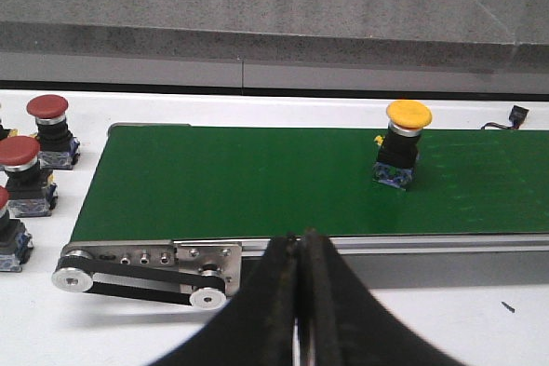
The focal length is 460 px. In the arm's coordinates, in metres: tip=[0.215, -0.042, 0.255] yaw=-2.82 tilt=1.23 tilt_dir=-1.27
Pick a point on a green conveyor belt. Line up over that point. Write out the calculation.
Green conveyor belt: pixel (170, 182)
Spot straight below the gripper: below the image
Offset right in the image ≈ -0.092 m
Offset up in the image ≈ 0.230 m
Image right, in the arm's axes = (cos(yaw), sin(yaw)) = (cos(-2.82), sin(-2.82)) = (-0.949, -0.316)
Image up, in the arm's axes = (-sin(yaw), cos(yaw)) = (0.316, -0.949)
Move = offset right × image right + offset up × image up = -0.092 × (-0.949, -0.316) + 0.230 × (0.316, -0.949) = (0.160, -0.189) m
Target = tip + move = (0.215, -0.042) + (0.160, -0.189) = (0.375, -0.231) m
Distance to move = √(0.160² + (-0.189)²) = 0.248 m
Lined up already (within 0.02 m)? 0.248 ≥ 0.02, so no
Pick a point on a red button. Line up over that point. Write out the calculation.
Red button: pixel (46, 106)
Spot straight below the gripper: below the image
Offset right in the image ≈ -0.233 m
Offset up in the image ≈ 0.322 m
Image right, in the arm's axes = (cos(yaw), sin(yaw)) = (cos(-2.82), sin(-2.82)) = (-0.949, -0.316)
Image up, in the arm's axes = (-sin(yaw), cos(yaw)) = (0.316, -0.949)
Move = offset right × image right + offset up × image up = -0.233 × (-0.949, -0.316) + 0.322 × (0.316, -0.949) = (0.323, -0.232) m
Target = tip + move = (0.215, -0.042) + (0.323, -0.232) = (0.538, -0.274) m
Distance to move = √(0.323² + (-0.232)²) = 0.398 m
Lined up already (within 0.02 m)? 0.398 ≥ 0.02, so no
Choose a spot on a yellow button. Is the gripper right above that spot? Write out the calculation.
Yellow button: pixel (408, 114)
Spot straight below the gripper: below the image
Offset right in the image ≈ 0.107 m
Offset up in the image ≈ 0.265 m
Image right, in the arm's axes = (cos(yaw), sin(yaw)) = (cos(-2.82), sin(-2.82)) = (-0.949, -0.316)
Image up, in the arm's axes = (-sin(yaw), cos(yaw)) = (0.316, -0.949)
Move = offset right × image right + offset up × image up = 0.107 × (-0.949, -0.316) + 0.265 × (0.316, -0.949) = (-0.018, -0.285) m
Target = tip + move = (0.215, -0.042) + (-0.018, -0.285) = (0.197, -0.327) m
Distance to move = √((-0.018)² + (-0.285)²) = 0.286 m
Lined up (within 0.02 m)? 0.286 ≥ 0.02, so no
